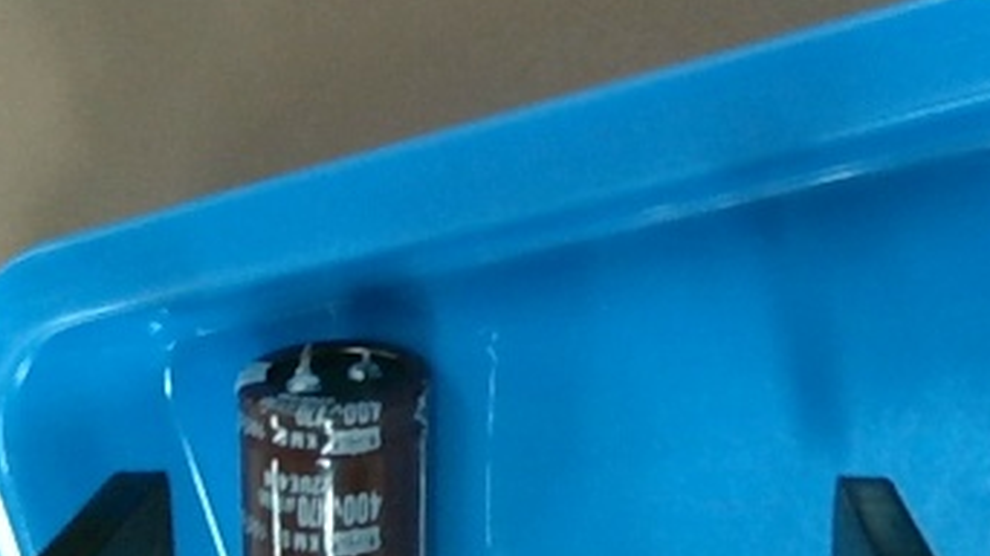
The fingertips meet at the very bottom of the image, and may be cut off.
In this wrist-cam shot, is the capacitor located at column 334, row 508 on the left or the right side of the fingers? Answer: left
